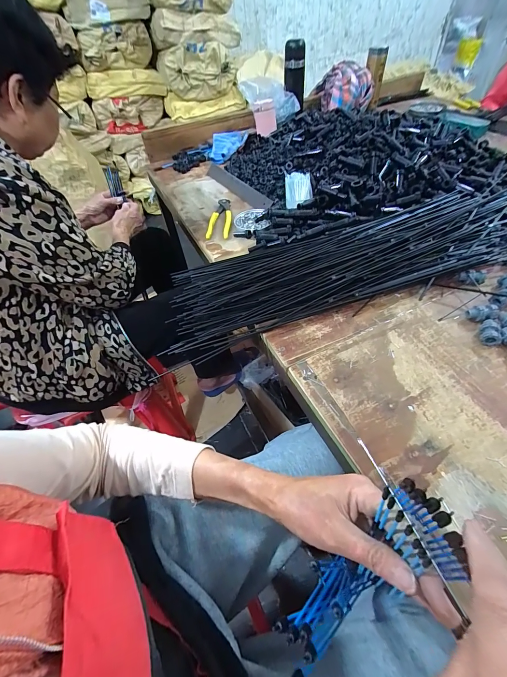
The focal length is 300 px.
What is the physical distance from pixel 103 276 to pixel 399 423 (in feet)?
1.92

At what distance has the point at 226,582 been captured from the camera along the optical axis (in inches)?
14.78

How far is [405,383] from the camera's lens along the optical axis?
39.1 centimetres

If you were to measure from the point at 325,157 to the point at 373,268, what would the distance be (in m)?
0.41

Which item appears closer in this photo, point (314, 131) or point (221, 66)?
point (314, 131)

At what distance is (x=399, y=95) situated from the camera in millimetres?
1103

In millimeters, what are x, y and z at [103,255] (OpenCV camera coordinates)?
(-307, -170, 604)

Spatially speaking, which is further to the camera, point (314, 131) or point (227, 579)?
point (314, 131)

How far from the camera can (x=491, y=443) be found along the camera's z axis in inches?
13.14

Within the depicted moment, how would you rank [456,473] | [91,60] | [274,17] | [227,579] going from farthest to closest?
[274,17] → [91,60] → [227,579] → [456,473]

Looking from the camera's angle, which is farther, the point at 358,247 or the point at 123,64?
the point at 123,64

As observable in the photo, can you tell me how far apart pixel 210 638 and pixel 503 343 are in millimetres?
519

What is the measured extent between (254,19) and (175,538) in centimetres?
269.5

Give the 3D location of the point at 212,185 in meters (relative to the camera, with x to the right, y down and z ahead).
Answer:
(-0.114, -0.420, 0.816)

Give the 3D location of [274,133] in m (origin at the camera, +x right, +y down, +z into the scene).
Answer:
(0.065, -0.620, 0.894)

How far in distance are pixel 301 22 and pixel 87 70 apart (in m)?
1.49

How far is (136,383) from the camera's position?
28.97 inches

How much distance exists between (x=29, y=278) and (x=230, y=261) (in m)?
0.35

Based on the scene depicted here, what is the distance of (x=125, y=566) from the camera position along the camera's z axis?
24.4 centimetres

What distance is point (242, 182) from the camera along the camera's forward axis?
78.3 cm

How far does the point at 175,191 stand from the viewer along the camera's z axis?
2.652 feet

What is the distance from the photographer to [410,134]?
0.72 meters

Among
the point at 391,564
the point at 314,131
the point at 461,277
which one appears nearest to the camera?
the point at 391,564
